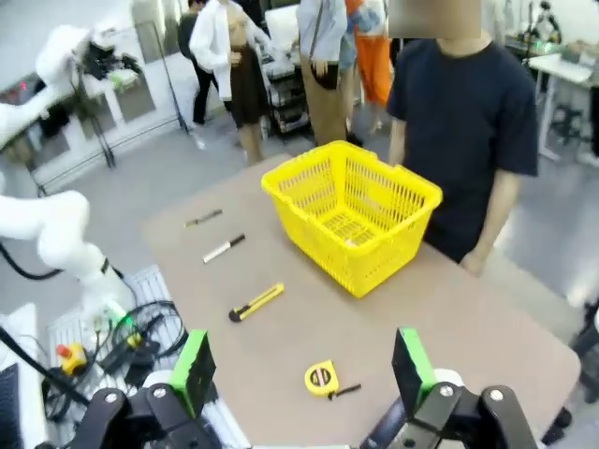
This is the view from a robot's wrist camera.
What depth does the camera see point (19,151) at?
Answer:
3.00 metres
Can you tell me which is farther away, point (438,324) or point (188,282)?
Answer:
point (188,282)
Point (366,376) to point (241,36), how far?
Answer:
2.30 metres
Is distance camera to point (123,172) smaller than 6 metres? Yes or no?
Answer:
yes
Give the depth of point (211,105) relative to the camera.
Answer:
4.27 metres
